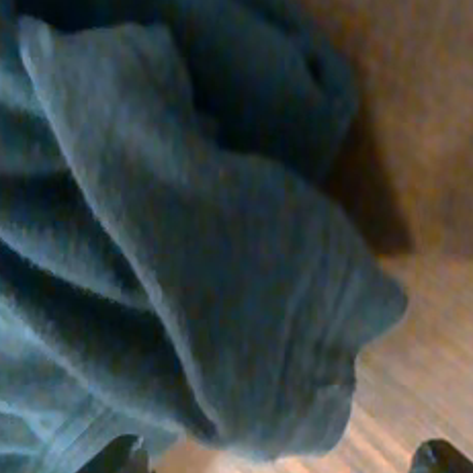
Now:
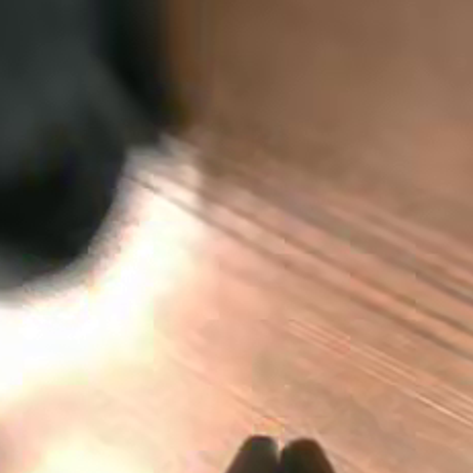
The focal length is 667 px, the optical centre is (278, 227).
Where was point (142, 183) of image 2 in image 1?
hidden
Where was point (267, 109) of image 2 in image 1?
hidden
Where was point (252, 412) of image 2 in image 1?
out of view
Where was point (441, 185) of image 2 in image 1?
[432, 400]
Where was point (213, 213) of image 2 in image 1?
hidden
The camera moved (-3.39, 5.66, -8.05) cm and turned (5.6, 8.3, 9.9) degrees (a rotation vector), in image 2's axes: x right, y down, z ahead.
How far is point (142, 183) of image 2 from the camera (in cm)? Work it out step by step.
Same point in image 1: hidden, so can't triangulate
Estimated depth ≈ 27.1 cm
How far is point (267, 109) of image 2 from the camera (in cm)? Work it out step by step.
Same point in image 1: hidden, so can't triangulate
Estimated depth ≈ 23.4 cm
